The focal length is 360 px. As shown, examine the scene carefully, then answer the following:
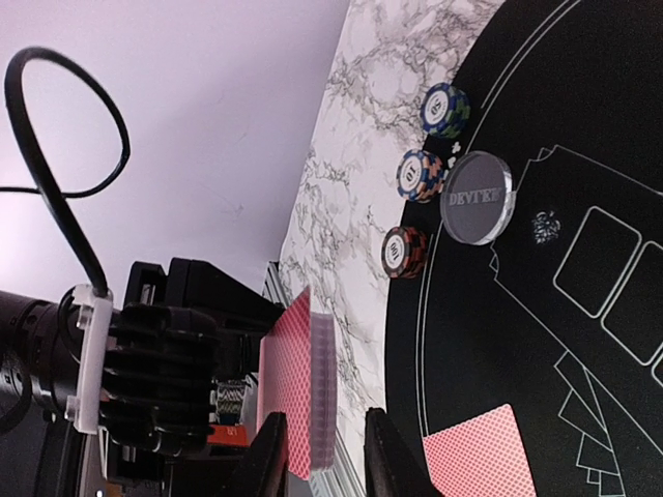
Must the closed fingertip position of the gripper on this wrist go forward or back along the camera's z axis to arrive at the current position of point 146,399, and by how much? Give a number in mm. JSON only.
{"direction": "back", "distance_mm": 29}

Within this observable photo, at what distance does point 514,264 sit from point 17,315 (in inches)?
10.40

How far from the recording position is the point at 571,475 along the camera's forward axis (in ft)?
0.397

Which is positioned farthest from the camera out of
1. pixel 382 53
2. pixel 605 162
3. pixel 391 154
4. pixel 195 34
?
pixel 195 34

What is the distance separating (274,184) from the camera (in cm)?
64.5

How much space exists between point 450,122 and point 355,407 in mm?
274

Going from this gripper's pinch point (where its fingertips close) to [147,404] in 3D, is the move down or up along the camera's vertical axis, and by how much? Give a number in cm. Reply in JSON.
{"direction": "up", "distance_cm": 1.8}

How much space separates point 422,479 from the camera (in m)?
0.059

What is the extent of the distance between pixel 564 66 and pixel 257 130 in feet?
1.665

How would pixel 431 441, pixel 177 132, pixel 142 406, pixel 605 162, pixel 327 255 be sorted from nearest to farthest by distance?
pixel 142 406, pixel 605 162, pixel 431 441, pixel 327 255, pixel 177 132

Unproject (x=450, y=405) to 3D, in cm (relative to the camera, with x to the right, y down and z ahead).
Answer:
(8.6, 10.7, 21.4)

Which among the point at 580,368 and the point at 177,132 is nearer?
the point at 580,368

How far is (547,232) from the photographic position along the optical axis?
165 mm

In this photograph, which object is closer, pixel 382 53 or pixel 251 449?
pixel 251 449

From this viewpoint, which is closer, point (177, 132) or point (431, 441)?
point (431, 441)

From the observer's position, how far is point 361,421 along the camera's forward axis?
0.319 meters

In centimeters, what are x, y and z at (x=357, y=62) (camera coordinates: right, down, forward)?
(4.5, -23.8, 42.1)

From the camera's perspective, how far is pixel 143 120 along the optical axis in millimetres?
519

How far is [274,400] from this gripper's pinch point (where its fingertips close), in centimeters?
6.8

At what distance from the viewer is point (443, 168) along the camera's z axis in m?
0.253

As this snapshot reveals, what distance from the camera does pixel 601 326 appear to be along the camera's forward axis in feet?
0.421

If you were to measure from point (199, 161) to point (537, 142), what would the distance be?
538 millimetres

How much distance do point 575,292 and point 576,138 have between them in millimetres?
80

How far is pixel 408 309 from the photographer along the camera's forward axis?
0.904 feet

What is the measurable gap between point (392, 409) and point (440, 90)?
0.253 meters

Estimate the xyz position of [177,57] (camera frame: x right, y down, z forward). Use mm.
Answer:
(-232, -301, 484)

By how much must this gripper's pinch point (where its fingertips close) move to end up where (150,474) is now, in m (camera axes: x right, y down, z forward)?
(-0.075, 0.047, 0.026)
